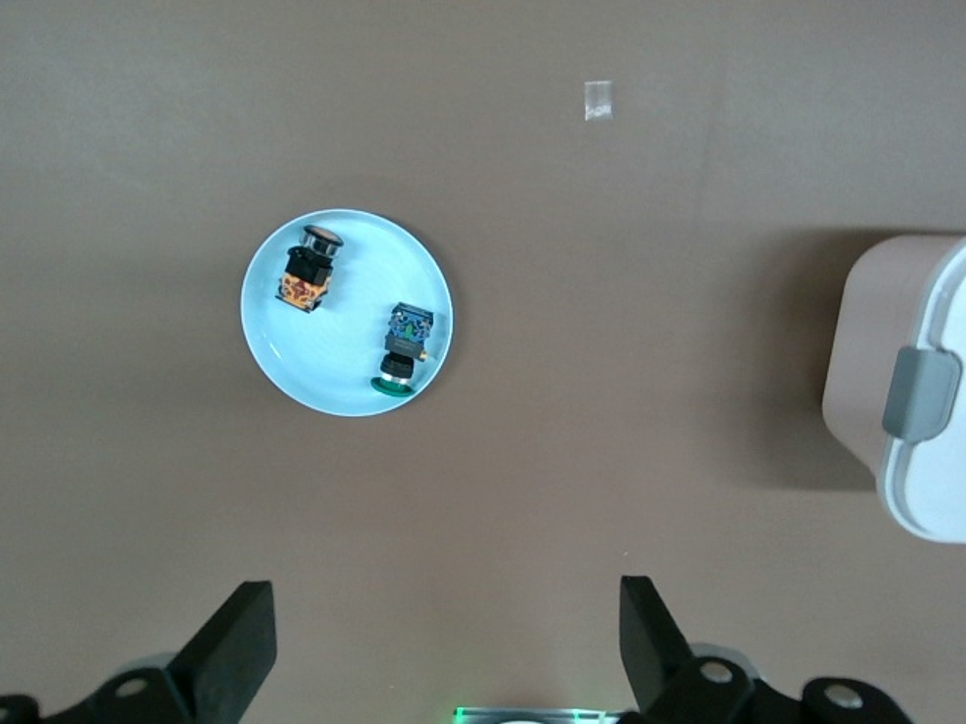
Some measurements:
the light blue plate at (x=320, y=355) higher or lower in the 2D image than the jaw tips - Higher.
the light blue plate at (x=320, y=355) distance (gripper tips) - 407 millimetres.
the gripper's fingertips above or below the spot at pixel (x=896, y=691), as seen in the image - Above.
